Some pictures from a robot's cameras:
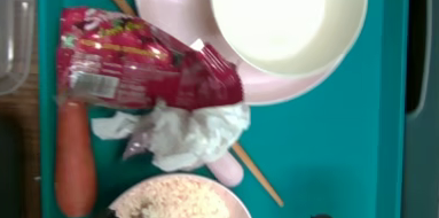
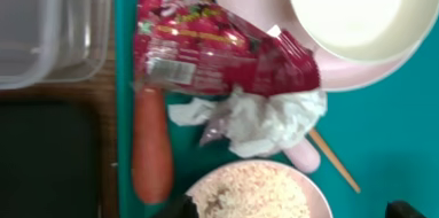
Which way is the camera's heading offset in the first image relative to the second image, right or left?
Right

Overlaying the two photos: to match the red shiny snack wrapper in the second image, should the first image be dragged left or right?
Right

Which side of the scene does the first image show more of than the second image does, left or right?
Right

